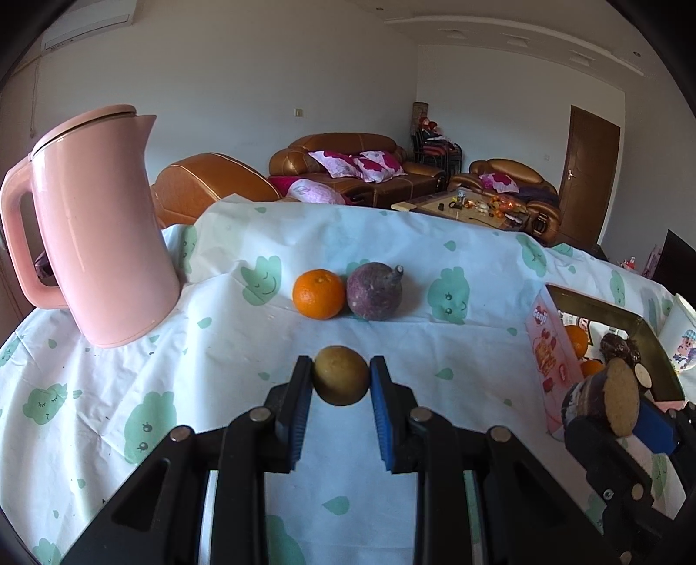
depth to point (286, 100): 2.09 meters
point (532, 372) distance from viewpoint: 0.18 meters
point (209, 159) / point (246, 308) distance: 1.16 meters
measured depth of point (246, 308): 0.22 meters
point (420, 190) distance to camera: 2.78 meters
